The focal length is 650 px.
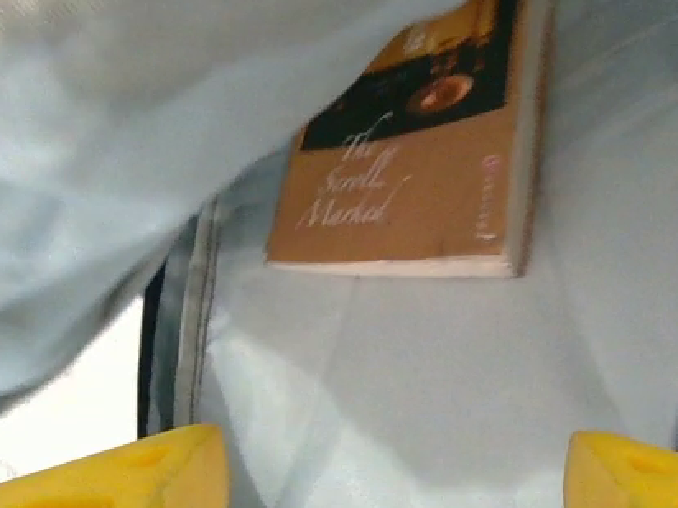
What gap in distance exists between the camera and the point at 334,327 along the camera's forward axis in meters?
0.326

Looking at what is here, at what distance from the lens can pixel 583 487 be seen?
0.085 meters

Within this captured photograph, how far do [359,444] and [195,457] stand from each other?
226 mm

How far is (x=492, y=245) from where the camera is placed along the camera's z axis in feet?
0.833

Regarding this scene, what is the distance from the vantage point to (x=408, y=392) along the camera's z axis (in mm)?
290

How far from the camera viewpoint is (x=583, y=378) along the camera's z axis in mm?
244

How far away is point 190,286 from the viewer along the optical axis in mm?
376

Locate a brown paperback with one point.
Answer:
(418,142)

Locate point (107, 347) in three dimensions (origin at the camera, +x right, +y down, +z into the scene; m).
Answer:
(-0.165, 0.067, 0.484)

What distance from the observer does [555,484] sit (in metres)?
0.242

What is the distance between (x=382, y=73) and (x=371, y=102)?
17 millimetres

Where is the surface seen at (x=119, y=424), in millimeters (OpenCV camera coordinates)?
(-143, 112, 445)

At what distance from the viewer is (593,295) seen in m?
0.250

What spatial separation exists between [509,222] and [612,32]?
107mm

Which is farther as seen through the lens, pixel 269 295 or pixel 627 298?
pixel 269 295

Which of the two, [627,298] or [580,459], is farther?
[627,298]

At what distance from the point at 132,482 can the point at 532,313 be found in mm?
214

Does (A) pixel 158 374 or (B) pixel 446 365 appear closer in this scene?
(B) pixel 446 365
